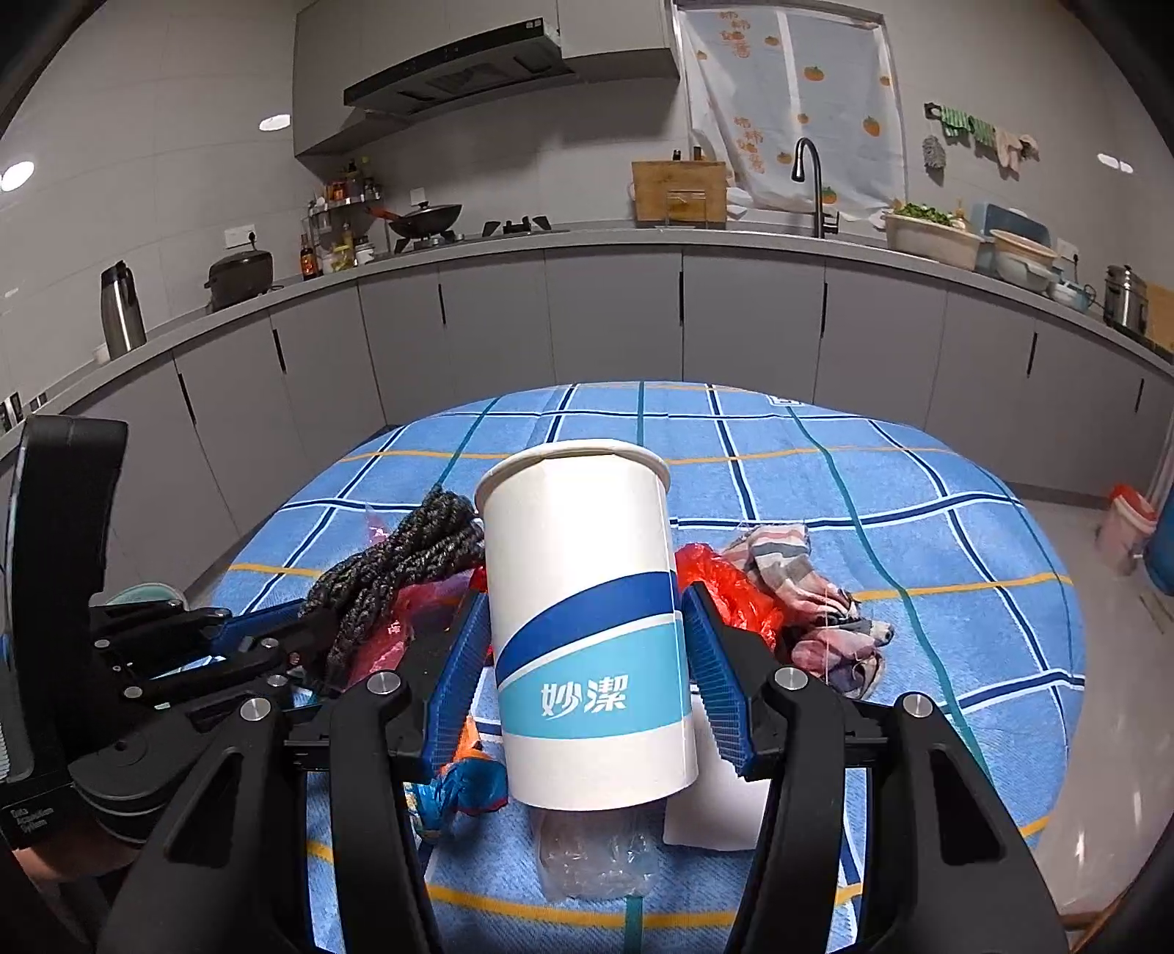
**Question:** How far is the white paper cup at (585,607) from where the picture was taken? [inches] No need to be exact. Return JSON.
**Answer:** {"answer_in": 4}

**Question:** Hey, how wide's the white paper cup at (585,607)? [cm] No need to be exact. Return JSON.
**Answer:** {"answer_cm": 5}

